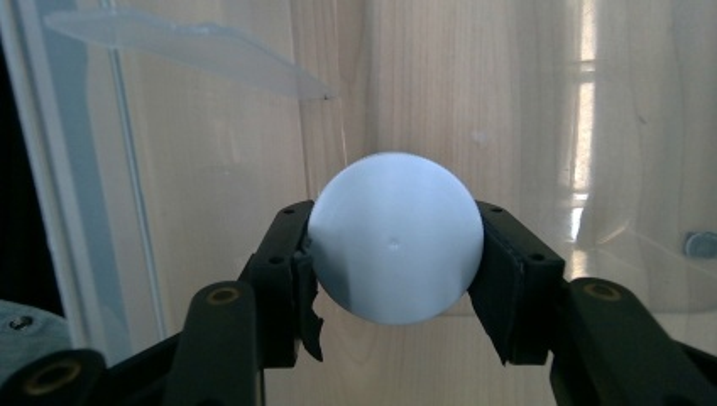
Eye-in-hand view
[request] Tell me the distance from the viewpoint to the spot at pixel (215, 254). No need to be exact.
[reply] Its depth is about 0.16 m.
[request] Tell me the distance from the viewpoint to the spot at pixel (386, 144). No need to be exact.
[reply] Its depth is about 0.14 m.
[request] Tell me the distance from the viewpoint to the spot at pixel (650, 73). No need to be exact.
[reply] Its depth is about 0.13 m.
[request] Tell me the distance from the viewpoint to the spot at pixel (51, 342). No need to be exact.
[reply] Its depth is about 0.24 m.
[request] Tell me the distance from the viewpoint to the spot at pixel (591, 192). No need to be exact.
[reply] Its depth is about 0.14 m.
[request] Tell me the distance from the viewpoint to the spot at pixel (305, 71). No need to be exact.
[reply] Its depth is about 0.14 m.
